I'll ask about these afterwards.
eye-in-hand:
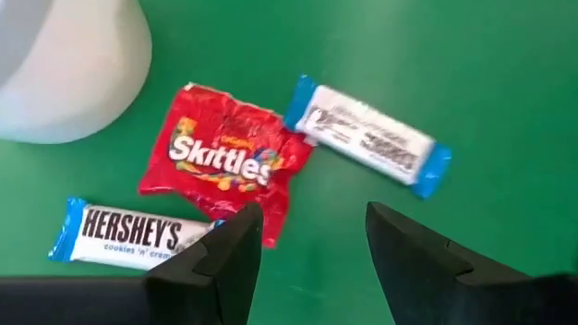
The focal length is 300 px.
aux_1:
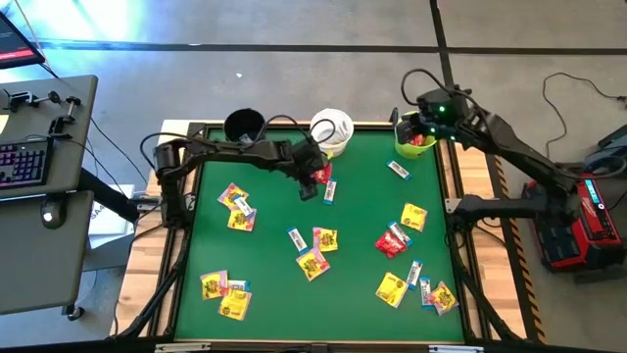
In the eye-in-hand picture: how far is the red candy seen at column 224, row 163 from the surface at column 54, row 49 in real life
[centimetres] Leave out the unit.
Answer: 8.4
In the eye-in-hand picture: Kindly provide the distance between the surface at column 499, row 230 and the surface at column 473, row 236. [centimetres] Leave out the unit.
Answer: 1.5
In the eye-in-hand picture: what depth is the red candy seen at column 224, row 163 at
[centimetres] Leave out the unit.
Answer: 16.1
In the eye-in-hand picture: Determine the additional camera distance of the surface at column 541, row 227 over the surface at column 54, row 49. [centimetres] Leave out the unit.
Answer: 5.6
